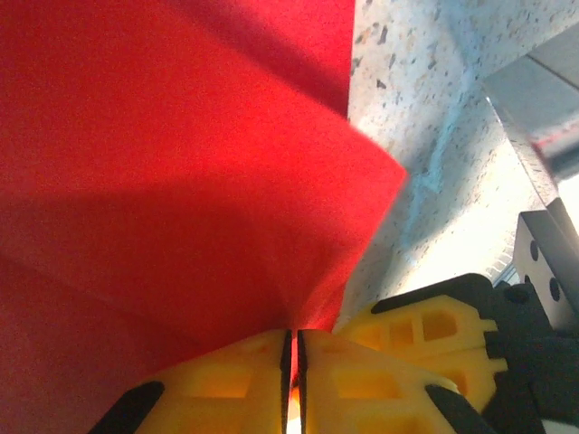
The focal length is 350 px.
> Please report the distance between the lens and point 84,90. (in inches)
1.5 inches
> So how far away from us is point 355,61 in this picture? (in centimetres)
6.8 centimetres
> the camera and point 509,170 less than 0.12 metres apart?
No
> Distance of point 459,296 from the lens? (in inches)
4.3 inches
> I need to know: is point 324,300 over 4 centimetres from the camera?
Yes
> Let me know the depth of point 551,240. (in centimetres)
10.6 centimetres
